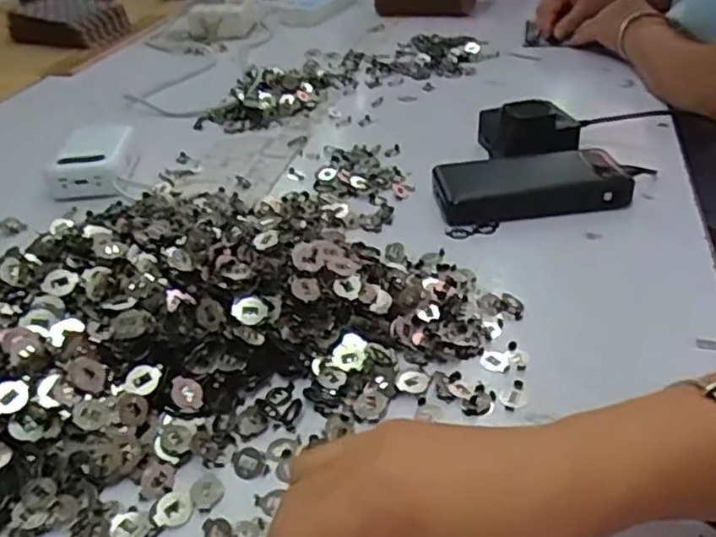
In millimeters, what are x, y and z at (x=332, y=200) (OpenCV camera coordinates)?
(-23, -60, 589)

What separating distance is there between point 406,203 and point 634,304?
0.212 m

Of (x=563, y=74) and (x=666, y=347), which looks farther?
(x=563, y=74)

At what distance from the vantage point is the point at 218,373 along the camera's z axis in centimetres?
39.4

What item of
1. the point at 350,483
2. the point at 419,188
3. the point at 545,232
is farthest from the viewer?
the point at 419,188

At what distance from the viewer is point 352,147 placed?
685 mm

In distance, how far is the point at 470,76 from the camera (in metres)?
0.857

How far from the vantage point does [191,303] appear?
409 mm

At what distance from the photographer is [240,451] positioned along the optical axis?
36.7 centimetres

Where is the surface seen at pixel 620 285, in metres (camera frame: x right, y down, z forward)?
(0.184, 0.012, 0.471)

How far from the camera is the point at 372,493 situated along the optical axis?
0.243 metres

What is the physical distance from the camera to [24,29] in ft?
3.549

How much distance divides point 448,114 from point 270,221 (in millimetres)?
276

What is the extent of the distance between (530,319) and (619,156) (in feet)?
0.851

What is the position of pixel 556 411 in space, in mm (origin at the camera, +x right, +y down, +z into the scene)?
(111, 80, 377)

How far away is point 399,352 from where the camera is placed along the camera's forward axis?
16.58 inches

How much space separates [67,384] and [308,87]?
562 millimetres

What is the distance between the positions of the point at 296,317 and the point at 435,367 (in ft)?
0.298

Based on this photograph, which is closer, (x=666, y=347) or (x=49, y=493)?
(x=49, y=493)

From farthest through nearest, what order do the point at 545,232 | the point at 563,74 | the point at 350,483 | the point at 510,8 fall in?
the point at 510,8
the point at 563,74
the point at 545,232
the point at 350,483

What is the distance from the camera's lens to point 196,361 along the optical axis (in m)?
0.396

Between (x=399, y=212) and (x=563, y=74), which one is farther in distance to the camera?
(x=563, y=74)

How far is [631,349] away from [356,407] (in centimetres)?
17.5
